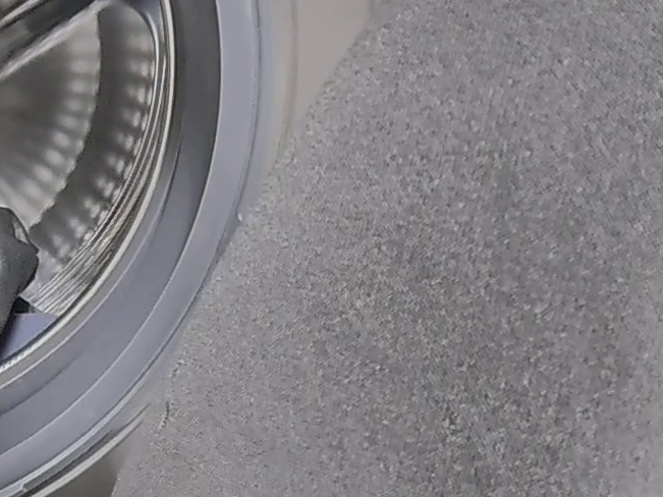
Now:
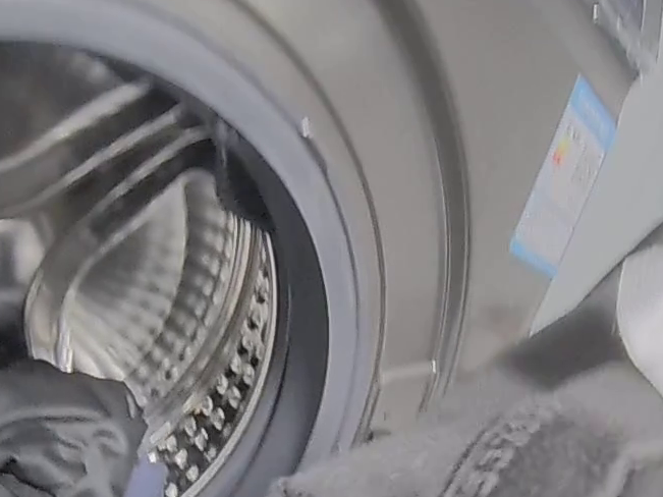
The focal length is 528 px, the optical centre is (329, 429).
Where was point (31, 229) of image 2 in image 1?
out of view
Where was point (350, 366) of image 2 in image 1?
[250, 108]
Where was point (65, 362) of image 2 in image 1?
out of view
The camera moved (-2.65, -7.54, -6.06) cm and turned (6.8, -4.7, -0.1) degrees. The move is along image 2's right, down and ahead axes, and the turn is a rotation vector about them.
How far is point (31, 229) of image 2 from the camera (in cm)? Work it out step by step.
Same point in image 1: out of view, so can't triangulate
Depth by eye ≈ 38.7 cm
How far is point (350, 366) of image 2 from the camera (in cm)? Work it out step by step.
Same point in image 1: (250, 108)
Lens distortion: too large to triangulate
Depth by eye ≈ 27.3 cm
